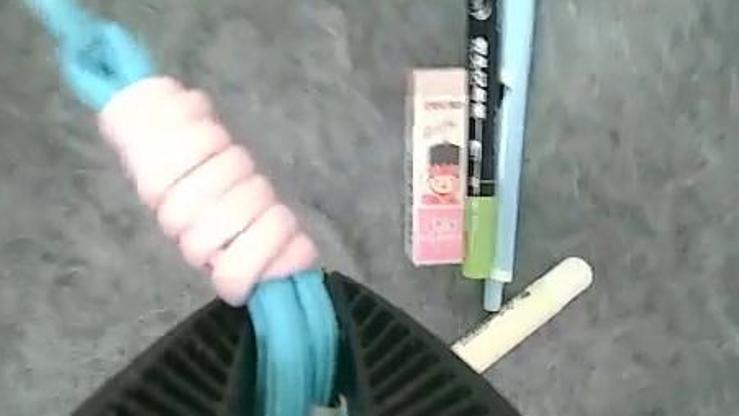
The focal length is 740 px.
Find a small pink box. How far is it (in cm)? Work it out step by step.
Location: (436, 97)
Opposite edges: (435, 69), (435, 264)
Size in pixels = 264 − 69 = 195 px
Actual size ≈ 5.8 cm
Distance from the camera = focal length × actual size / size in pixels = 740 × 5.8 / 195 = 22.0 cm
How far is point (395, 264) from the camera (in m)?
0.235
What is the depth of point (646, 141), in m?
0.243
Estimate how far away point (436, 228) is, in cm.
22.1
